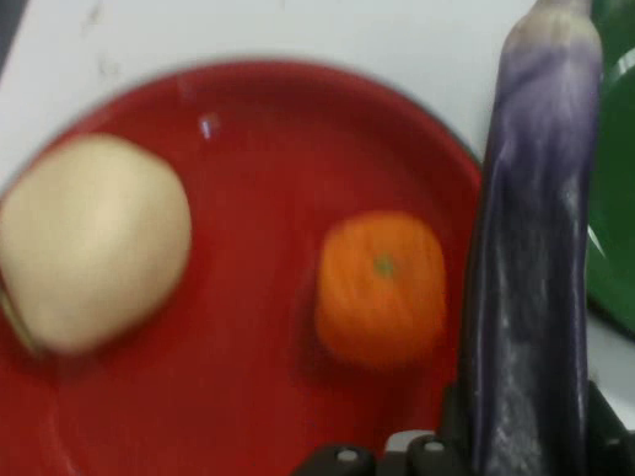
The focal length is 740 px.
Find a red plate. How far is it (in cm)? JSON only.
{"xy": [246, 155], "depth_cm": 36.0}
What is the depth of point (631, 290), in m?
0.319
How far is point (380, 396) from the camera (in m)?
0.321
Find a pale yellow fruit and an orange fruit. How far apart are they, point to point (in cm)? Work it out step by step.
Pale yellow fruit: pixel (93, 240), depth: about 29.5 cm
Orange fruit: pixel (380, 290), depth: about 27.9 cm
Difference in the image plane: about 11.5 cm
Depth difference = 29.5 - 27.9 = 1.6 cm
Total distance = sqrt(difference in the image plane^2 + depth difference^2) = sqrt(11.5^2 + 1.6^2) = 11.6 cm
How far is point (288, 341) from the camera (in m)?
0.333
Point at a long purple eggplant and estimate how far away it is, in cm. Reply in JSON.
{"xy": [534, 265], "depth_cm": 16.6}
